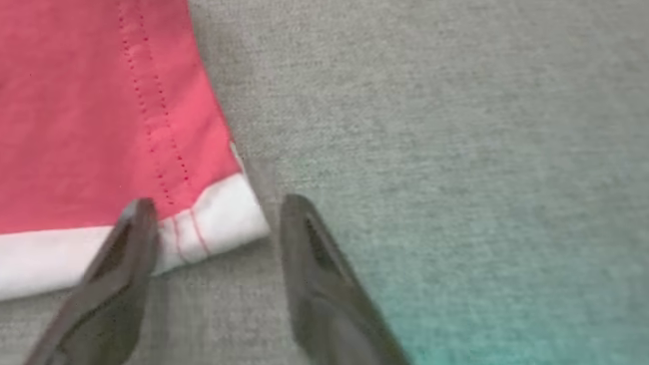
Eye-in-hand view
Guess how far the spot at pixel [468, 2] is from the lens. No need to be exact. approximately 147 mm
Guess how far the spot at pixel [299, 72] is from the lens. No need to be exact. approximately 129 mm
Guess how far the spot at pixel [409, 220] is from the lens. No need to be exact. approximately 103 mm
